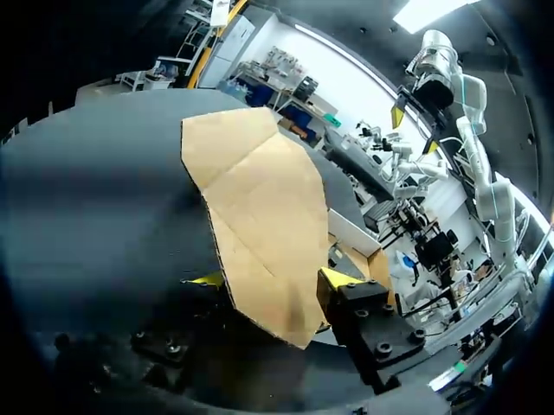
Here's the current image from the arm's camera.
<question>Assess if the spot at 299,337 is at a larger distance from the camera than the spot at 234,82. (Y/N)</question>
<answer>N.</answer>
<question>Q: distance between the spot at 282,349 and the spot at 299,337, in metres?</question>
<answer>0.06 metres.</answer>
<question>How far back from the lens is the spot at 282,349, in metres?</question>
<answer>0.13 metres.</answer>
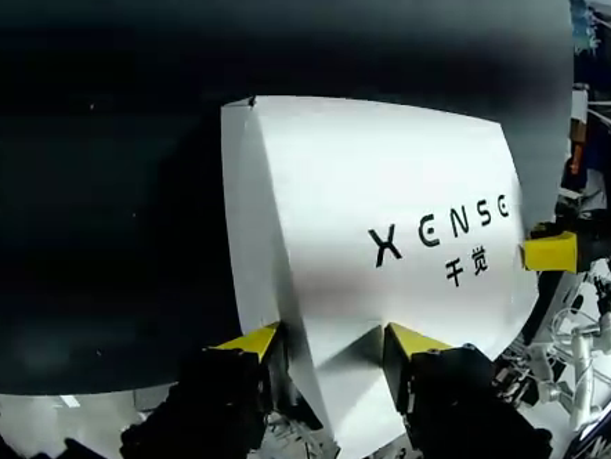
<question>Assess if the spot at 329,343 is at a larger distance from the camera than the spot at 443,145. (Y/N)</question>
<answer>N.</answer>
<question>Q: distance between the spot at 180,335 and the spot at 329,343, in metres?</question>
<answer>0.12 metres.</answer>
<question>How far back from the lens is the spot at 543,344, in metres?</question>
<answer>1.25 metres.</answer>
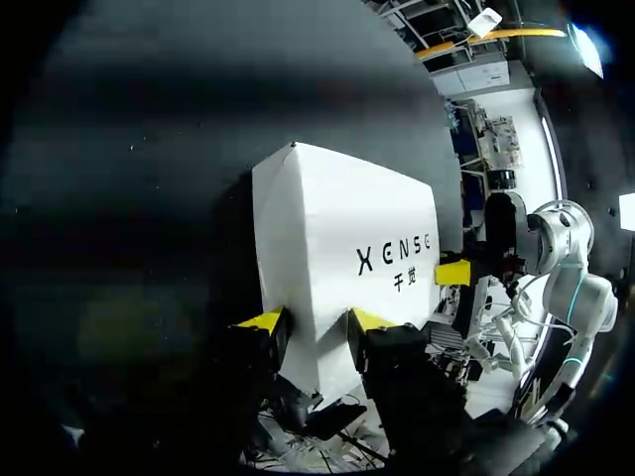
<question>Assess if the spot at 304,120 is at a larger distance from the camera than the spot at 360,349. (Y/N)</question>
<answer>Y.</answer>
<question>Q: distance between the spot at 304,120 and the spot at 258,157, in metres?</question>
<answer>0.05 metres.</answer>
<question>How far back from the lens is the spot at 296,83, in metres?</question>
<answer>0.14 metres.</answer>
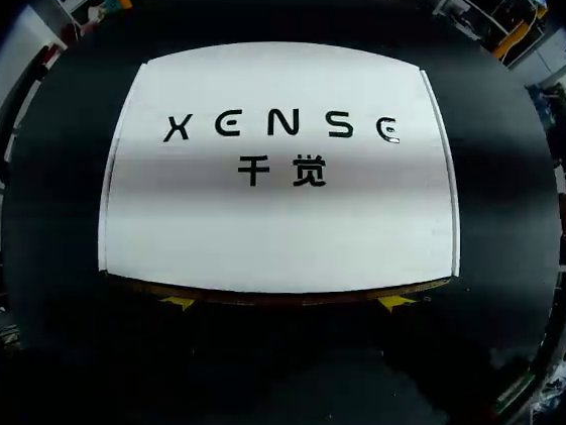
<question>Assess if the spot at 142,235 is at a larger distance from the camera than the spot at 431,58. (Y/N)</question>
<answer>N.</answer>
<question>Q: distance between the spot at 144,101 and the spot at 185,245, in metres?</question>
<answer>0.09 metres.</answer>
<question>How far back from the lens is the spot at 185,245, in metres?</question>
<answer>0.09 metres.</answer>
